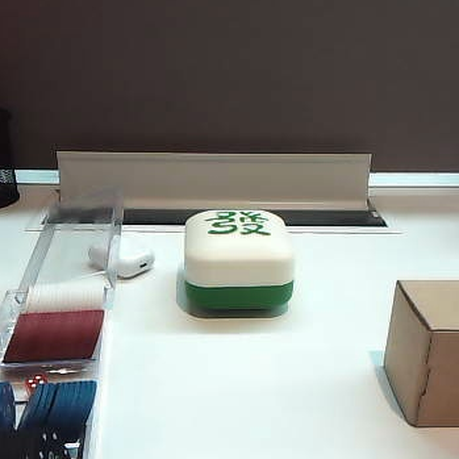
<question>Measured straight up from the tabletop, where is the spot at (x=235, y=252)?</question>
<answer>It's 5.6 cm up.</answer>
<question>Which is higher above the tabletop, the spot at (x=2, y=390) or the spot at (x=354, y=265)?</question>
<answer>The spot at (x=2, y=390) is higher.</answer>
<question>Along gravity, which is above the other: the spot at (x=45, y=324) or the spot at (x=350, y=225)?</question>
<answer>The spot at (x=45, y=324) is higher.</answer>
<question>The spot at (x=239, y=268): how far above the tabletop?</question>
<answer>It's 4.5 cm up.</answer>
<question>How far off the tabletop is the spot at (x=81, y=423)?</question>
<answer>Its height is 2.9 cm.</answer>
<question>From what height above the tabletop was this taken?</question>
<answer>The camera is at 24.2 cm.</answer>
